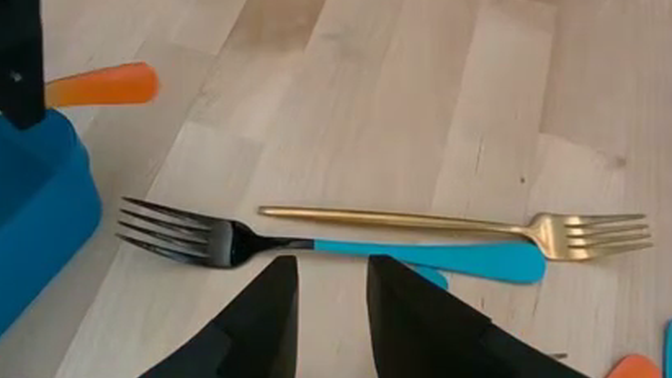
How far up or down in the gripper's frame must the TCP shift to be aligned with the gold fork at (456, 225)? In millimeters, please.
Move the gripper 54 mm down.
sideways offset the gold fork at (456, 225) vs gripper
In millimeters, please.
Just about 77 mm right.
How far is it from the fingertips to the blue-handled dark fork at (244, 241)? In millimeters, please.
It's 154 mm.
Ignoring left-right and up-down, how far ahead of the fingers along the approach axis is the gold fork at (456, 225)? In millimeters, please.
Around 145 mm forward.
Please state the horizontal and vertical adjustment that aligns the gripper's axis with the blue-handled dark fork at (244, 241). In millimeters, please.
It's 29 mm left and 60 mm down.
